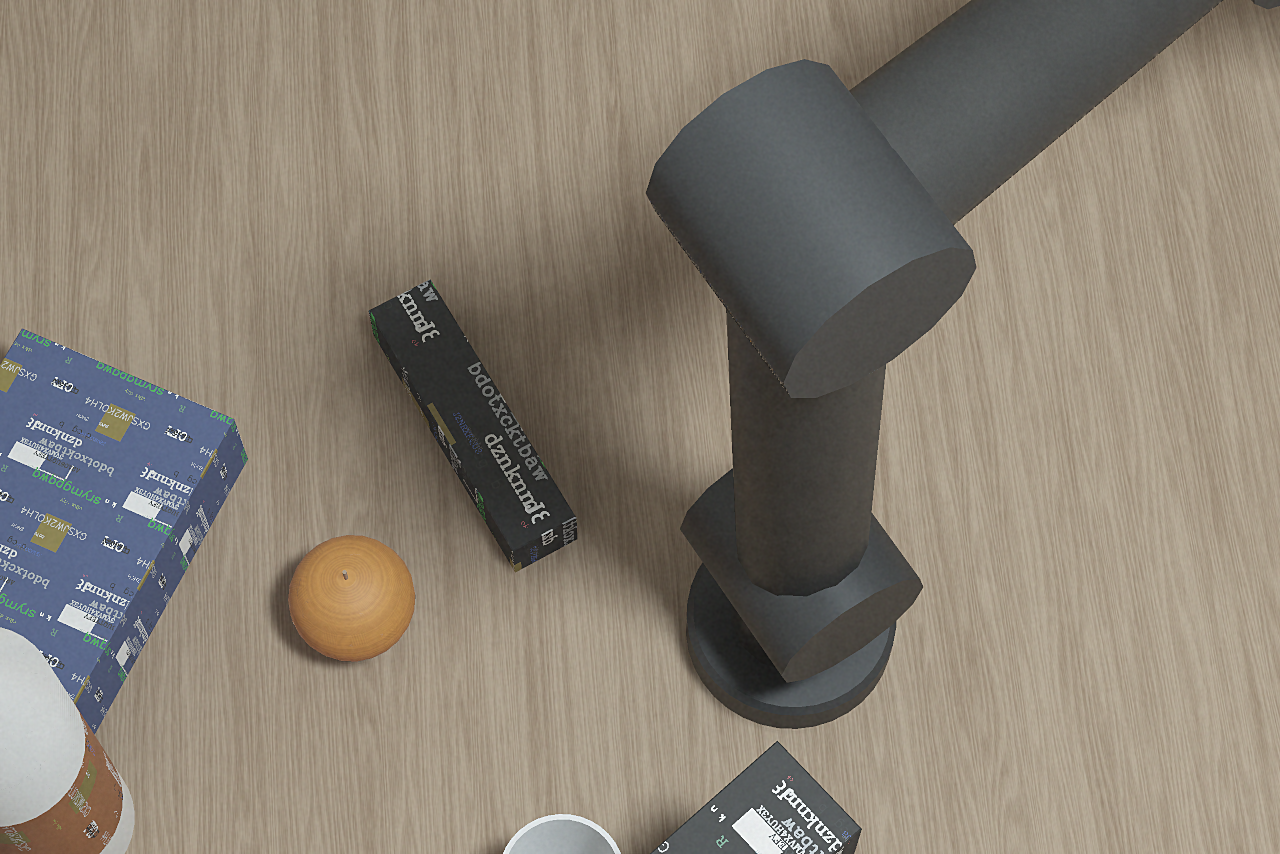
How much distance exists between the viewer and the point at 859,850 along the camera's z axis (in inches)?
61.82

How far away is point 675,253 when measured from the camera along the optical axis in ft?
5.68

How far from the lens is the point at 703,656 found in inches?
62.32

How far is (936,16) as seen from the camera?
1804 millimetres

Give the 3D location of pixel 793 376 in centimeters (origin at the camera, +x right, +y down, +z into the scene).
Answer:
(6.3, -2.1, 108.3)

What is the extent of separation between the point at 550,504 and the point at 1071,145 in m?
0.44

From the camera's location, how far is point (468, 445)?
163.3 centimetres

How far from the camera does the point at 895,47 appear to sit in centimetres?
179.4

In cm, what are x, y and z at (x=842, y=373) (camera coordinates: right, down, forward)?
(8.6, -2.3, 111.6)

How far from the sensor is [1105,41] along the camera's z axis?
47.34 inches

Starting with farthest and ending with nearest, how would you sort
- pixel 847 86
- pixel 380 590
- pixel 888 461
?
1. pixel 847 86
2. pixel 888 461
3. pixel 380 590

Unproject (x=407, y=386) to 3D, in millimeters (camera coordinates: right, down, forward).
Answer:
(-148, -26, 1676)

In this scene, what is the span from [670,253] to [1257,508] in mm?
411

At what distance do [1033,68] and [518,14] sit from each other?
2.295 feet

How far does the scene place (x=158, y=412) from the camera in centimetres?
161.2

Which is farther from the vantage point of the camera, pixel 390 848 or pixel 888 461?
pixel 888 461

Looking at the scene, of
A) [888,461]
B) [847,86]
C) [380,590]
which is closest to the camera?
[380,590]

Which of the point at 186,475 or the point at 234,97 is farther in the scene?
the point at 234,97

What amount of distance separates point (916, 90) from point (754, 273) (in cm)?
12.3

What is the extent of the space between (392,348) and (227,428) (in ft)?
0.40

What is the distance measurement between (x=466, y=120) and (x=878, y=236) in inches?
29.79

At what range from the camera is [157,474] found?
1.60 metres
